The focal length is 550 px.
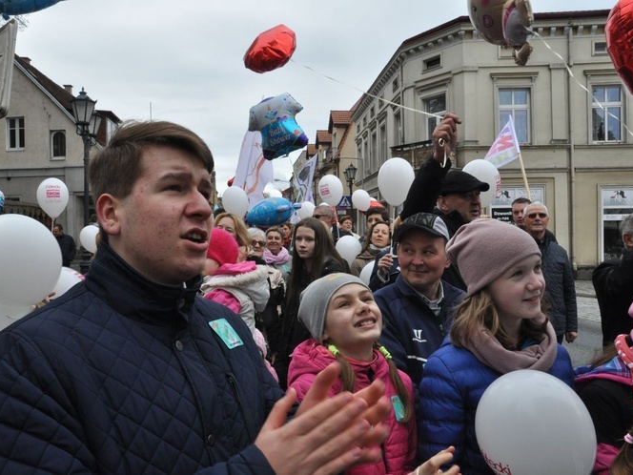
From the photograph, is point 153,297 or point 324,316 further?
point 324,316

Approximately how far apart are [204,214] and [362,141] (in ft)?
110

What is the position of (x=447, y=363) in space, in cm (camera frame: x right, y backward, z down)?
(51, -217, 49)

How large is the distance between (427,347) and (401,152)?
20391 mm

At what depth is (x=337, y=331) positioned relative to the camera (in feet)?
8.52

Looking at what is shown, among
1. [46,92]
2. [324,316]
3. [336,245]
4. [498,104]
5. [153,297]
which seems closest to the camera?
[153,297]

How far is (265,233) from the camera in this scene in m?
7.82

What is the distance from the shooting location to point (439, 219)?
304 centimetres

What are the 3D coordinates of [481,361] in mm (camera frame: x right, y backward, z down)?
(647, -2176, 483)

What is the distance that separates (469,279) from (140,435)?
5.14 ft

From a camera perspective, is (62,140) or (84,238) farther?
(62,140)

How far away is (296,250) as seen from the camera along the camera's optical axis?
190 inches

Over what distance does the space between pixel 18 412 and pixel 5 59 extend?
132 inches

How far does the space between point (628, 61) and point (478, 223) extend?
3.14 ft

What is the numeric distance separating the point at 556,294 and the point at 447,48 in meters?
18.0

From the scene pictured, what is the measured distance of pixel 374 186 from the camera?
101 ft

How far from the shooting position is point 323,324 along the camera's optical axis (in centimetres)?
266

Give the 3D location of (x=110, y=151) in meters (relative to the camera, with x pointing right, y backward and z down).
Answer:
(-0.58, -1.56, -0.24)

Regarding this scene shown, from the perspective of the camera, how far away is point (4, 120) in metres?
27.2

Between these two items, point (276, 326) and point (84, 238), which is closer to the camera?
point (276, 326)

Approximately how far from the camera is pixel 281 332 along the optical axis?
4844 millimetres

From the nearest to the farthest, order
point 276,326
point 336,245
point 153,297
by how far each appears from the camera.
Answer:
1. point 153,297
2. point 276,326
3. point 336,245

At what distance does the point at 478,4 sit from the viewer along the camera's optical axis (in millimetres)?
4529
